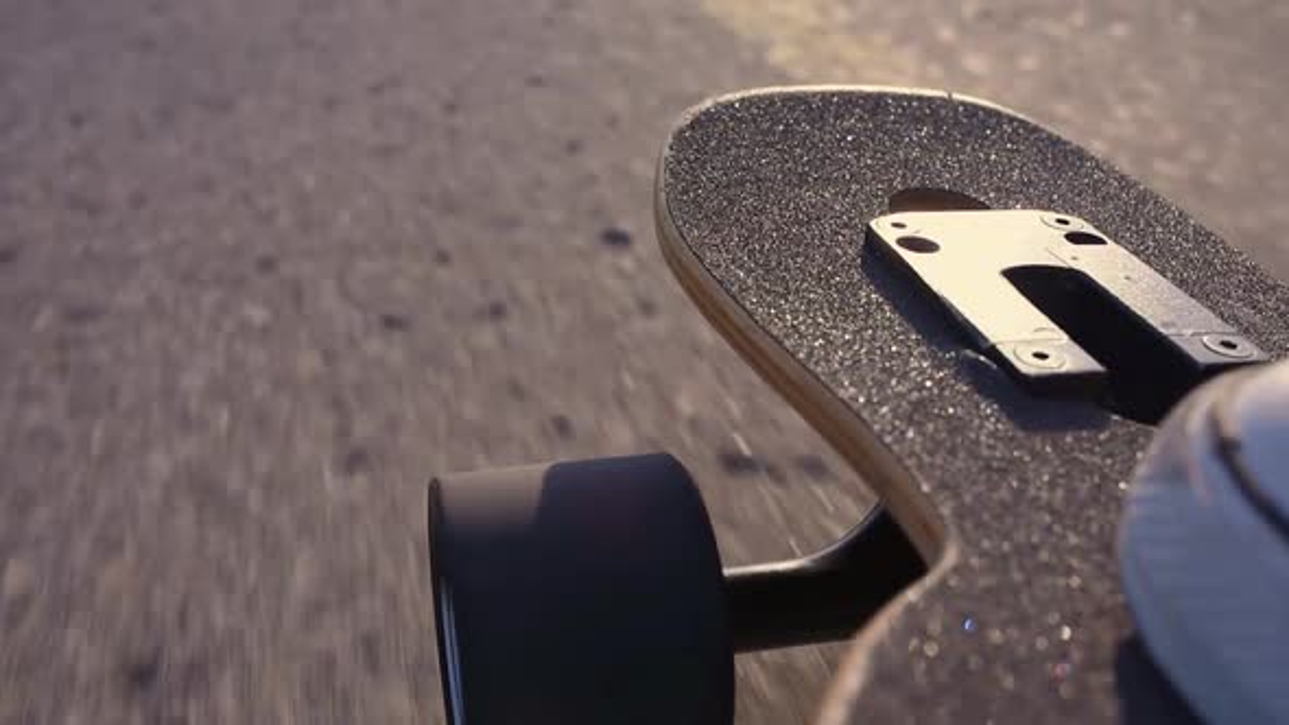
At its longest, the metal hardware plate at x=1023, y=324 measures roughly 9.2 cm.
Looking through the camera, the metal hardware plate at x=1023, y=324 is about 46.9 cm away.
